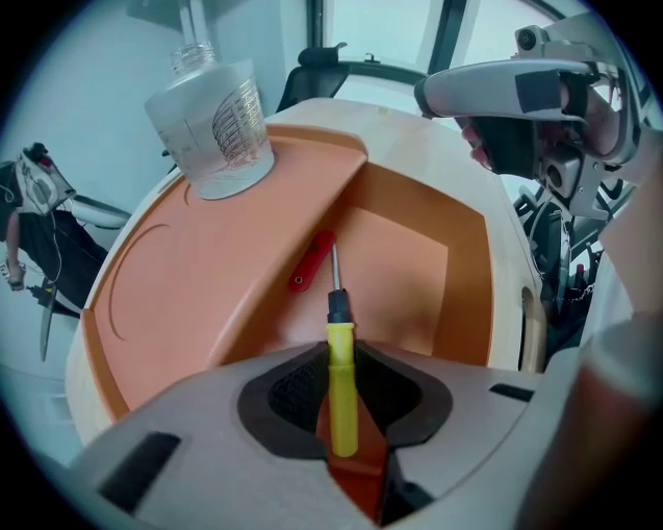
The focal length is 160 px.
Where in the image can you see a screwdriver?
[342,388]

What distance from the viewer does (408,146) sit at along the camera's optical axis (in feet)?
0.88

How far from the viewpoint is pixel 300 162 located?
103 mm

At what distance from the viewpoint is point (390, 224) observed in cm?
15.8

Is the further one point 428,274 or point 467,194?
point 467,194

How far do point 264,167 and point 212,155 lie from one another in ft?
0.12

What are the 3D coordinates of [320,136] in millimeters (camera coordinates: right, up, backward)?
(-10, 111, -114)

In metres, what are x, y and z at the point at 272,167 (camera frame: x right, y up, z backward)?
(-0.044, 0.072, -0.101)

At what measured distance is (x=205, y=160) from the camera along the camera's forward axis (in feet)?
0.21

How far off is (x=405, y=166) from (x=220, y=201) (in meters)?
0.28

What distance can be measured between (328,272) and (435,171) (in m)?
0.28

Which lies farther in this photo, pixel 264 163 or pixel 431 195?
pixel 431 195

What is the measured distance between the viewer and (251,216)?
8.2 centimetres

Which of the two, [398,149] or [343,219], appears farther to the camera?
[398,149]

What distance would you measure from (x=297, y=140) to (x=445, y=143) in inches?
17.69

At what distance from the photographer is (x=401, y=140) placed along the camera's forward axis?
0.929 ft

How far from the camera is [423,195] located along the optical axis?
0.393ft

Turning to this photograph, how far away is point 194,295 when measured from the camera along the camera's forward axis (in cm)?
6.3
